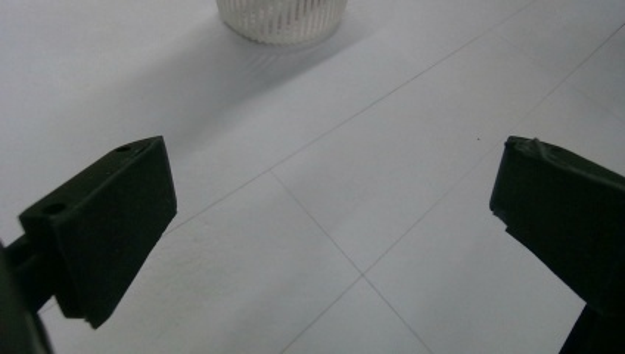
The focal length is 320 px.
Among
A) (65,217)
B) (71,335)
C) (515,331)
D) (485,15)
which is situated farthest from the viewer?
(485,15)

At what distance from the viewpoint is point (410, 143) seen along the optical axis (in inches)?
9.94

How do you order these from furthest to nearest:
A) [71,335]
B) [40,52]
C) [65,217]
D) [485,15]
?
[485,15] → [40,52] → [71,335] → [65,217]

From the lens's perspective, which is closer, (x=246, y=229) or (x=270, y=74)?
(x=246, y=229)

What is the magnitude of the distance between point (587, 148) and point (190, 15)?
0.376 metres

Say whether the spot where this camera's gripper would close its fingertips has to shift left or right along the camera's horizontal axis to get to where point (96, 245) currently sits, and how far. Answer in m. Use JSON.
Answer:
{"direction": "left", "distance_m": 0.046}

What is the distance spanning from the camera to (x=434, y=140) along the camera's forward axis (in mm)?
258

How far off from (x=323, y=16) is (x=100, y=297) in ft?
0.905

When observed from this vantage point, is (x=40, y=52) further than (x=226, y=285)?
Yes

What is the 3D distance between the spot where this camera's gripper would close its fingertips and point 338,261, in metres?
0.106

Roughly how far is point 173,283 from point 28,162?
4.83 inches

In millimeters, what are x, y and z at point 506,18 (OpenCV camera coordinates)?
(224, -184, 368)

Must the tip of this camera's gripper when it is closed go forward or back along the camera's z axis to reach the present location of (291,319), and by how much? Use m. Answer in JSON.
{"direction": "forward", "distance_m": 0.068}

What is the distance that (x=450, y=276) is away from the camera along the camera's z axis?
0.202 metres

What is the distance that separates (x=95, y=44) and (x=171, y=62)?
0.063 meters

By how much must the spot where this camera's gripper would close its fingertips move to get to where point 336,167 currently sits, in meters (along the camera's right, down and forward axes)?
(0.013, -0.002, 0.123)

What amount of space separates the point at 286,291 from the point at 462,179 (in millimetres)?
155

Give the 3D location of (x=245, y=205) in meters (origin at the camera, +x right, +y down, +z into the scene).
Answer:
(-0.043, 0.018, 0.206)

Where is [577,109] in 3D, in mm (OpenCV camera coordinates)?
(254, -65, 305)

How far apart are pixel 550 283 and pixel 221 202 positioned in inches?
8.76

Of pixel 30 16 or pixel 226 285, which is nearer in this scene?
pixel 226 285

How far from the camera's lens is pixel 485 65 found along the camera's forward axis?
31.8cm

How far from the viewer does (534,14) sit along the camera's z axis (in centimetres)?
38.2

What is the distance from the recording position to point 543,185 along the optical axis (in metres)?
0.073

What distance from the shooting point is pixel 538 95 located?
0.307 m

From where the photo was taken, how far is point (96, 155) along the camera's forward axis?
0.680 ft

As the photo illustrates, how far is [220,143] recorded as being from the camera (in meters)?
0.227
